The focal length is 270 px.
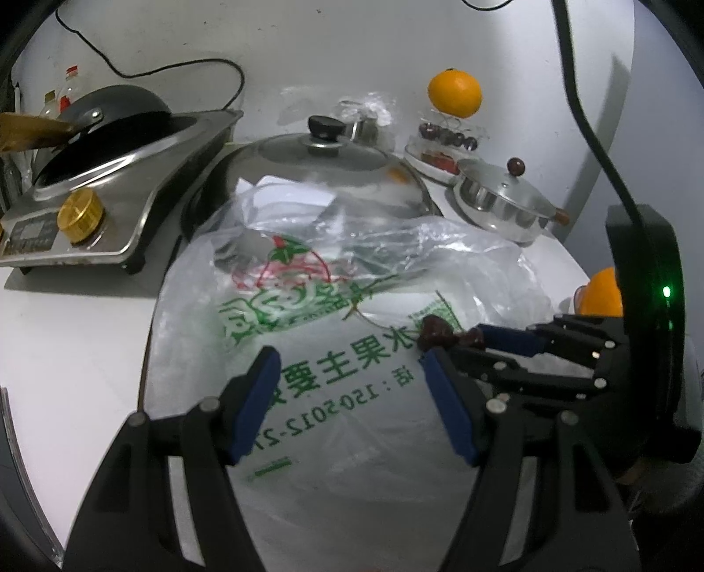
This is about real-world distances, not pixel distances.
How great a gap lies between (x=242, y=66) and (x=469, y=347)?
1.933 feet

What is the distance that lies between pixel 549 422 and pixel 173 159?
1.035ft

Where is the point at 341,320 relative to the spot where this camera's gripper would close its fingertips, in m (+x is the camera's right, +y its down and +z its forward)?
(-0.007, -0.009, 0.068)

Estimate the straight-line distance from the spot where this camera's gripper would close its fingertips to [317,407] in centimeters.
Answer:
4.7

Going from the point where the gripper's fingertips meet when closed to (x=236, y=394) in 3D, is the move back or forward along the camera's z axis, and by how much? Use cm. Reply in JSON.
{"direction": "back", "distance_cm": 5.0}

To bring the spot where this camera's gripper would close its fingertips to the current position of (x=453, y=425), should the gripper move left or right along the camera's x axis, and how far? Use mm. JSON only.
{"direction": "right", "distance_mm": 35}

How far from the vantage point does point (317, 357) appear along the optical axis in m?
0.17

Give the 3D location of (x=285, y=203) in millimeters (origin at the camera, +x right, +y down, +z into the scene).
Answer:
(-42, -53, 165)

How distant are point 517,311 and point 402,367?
4.05 inches

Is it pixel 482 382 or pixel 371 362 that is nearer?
pixel 482 382

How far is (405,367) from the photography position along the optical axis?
0.583 ft

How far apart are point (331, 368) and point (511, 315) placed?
14.4cm

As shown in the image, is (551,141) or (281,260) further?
(551,141)

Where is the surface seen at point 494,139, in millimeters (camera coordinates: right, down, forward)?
(354, -359, 525)

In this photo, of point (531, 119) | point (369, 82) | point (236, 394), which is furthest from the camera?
point (531, 119)

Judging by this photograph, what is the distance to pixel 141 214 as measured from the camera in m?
0.14

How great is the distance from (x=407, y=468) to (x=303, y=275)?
0.466 ft

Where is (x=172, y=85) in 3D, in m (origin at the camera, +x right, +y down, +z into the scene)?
(-0.370, -0.415, 0.349)

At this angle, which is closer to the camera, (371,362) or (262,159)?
(371,362)

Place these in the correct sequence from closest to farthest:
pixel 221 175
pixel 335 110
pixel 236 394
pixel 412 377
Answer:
pixel 236 394, pixel 412 377, pixel 221 175, pixel 335 110

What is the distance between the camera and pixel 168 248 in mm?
223

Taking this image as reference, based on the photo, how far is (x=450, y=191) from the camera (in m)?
0.42

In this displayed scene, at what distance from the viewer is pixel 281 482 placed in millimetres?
112

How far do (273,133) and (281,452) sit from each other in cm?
56.0

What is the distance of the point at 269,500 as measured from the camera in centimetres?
10.3

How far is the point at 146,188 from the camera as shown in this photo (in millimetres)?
157

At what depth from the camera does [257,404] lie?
0.09 metres
